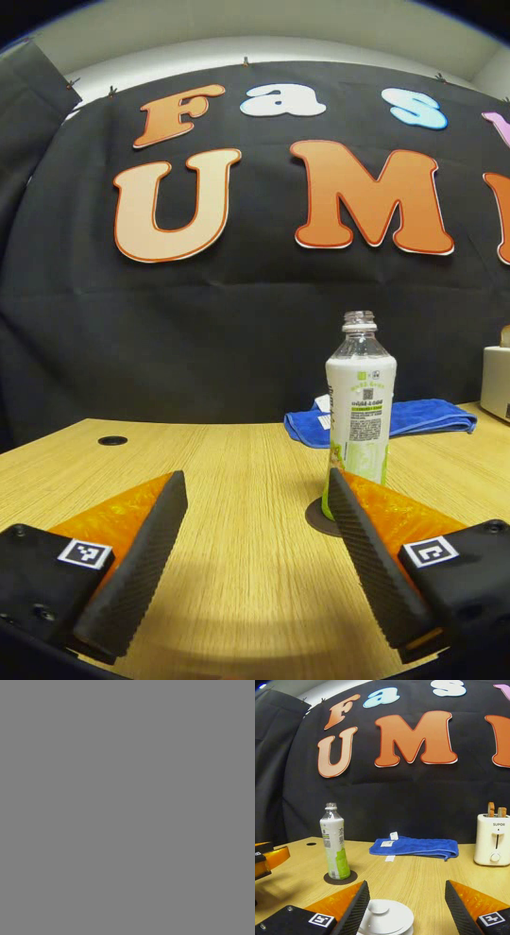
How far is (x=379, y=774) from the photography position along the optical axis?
2.286ft

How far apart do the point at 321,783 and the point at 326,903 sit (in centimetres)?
83.5

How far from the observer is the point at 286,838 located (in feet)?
3.08

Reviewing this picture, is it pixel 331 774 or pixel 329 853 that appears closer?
pixel 329 853

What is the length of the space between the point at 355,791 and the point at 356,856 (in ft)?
1.21

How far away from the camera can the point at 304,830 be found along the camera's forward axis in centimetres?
89.3

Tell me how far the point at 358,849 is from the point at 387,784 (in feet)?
1.19

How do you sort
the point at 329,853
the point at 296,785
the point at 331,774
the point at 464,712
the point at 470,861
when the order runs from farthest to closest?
1. the point at 296,785
2. the point at 331,774
3. the point at 464,712
4. the point at 470,861
5. the point at 329,853

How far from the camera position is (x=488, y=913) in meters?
0.06

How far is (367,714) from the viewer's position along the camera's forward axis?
2.285ft

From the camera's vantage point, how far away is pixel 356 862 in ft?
1.57

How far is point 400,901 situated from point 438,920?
9.5cm

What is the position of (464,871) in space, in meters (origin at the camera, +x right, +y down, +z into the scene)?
(0.230, 0.207, 0.342)

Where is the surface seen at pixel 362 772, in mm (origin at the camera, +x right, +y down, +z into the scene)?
(-105, -200, 725)

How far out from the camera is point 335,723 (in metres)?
0.79

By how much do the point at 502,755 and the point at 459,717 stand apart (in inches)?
11.29

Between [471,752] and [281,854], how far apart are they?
2.501ft

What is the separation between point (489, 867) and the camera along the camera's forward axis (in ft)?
1.07

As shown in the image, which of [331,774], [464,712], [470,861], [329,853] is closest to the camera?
[329,853]

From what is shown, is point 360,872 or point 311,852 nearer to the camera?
point 360,872

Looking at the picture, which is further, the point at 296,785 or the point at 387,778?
the point at 296,785

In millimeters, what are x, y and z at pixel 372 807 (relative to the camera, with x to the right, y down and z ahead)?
(-48, -3, 730)

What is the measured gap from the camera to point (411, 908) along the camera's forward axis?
0.21 meters
